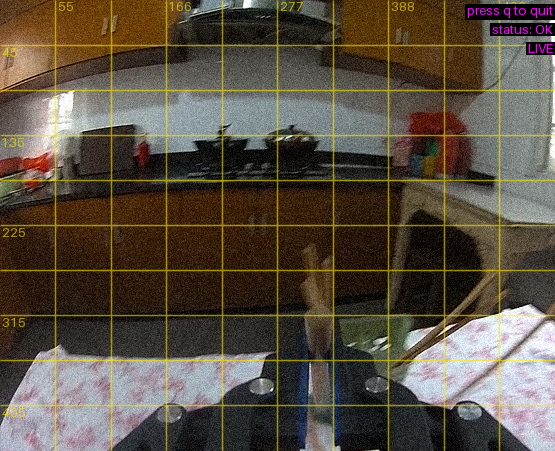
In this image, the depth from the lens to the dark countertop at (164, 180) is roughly one hundred forty-four centimetres.
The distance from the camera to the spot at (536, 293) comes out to one hundred twenty-seven centimetres.
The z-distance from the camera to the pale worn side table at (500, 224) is eighty-three centimetres.
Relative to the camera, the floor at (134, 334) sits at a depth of one hundred forty-three centimetres.
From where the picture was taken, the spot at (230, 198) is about one hundred forty-four centimetres away.
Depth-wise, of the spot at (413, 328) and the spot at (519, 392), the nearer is the spot at (519, 392).
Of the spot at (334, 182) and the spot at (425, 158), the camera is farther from the spot at (425, 158).
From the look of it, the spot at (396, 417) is six centimetres from the camera.
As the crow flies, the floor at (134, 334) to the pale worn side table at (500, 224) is one hundred seventy-eight centimetres.
